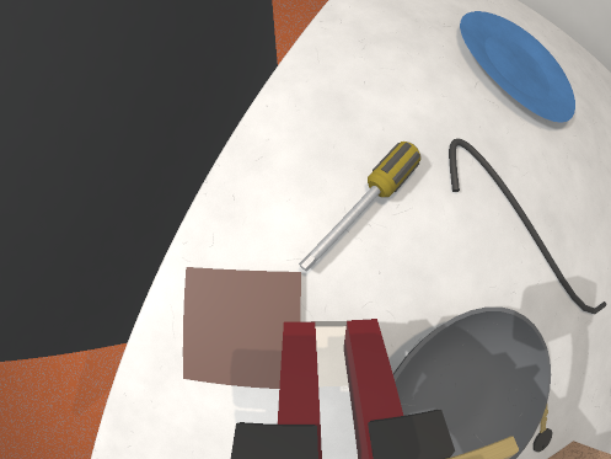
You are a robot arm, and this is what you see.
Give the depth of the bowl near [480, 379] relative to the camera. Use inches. Its depth is about 7.1 in.
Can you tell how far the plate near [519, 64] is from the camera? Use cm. Somewhere near 26.0 cm.
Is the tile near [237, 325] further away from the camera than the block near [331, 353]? Yes.
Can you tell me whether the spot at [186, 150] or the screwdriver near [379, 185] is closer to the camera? That would be the screwdriver near [379, 185].
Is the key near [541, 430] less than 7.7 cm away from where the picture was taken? No.
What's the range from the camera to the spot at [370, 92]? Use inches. I'd say 9.4 in.
